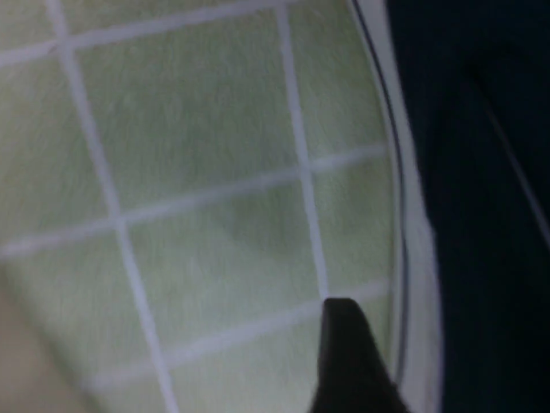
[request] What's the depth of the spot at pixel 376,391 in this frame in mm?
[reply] 86mm.
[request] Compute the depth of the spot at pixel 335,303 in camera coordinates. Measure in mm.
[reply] 110mm.
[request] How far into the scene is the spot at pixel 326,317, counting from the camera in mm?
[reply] 110mm.
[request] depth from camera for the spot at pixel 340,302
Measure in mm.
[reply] 111mm.
